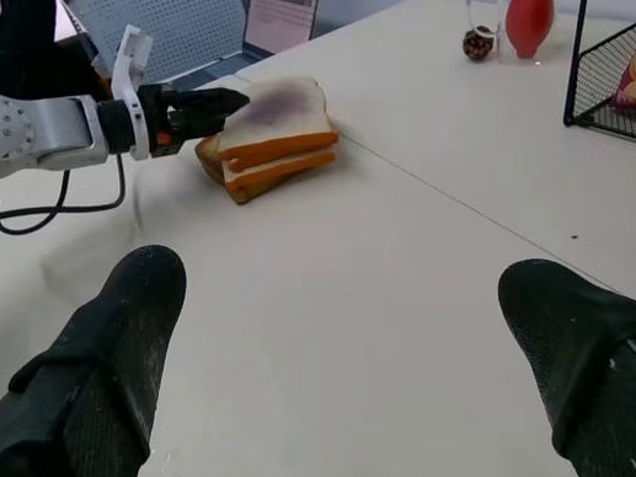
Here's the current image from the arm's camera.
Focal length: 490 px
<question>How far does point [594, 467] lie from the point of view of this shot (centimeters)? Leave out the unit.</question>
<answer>7.6</answer>
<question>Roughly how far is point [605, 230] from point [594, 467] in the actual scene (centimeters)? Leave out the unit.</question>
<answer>31.9</answer>
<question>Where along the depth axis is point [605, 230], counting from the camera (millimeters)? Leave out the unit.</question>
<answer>350</answer>
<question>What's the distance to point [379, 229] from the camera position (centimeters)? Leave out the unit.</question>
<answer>39.9</answer>
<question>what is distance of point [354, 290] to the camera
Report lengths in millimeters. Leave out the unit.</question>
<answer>346</answer>
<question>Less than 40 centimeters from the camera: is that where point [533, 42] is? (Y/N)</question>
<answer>N</answer>
